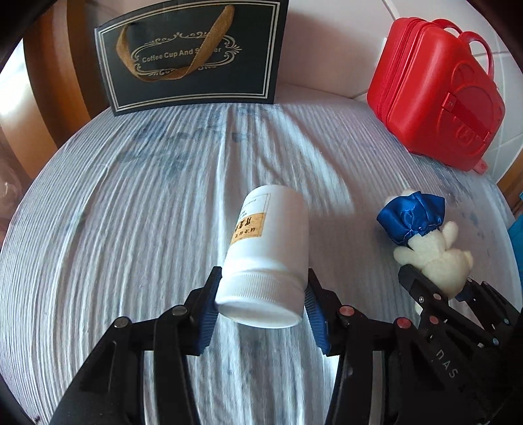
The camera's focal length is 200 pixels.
Looking at this image, is the plush toy placed to the right or the left of the black gift box at (237, 71)?
Right
Depth relative to the camera, the black gift box at (237, 71) vs the plush toy: closer or farther?
Farther
Quick one: is the black gift box at (237, 71) closer to the lens than the white bottle, or farther?
Farther
Is the white bottle more than 3 centimetres in width? Reply YES or NO.
YES
Tell me whether the plush toy needs to go down or up in the image to reach the black gift box at (237, 71).
Up
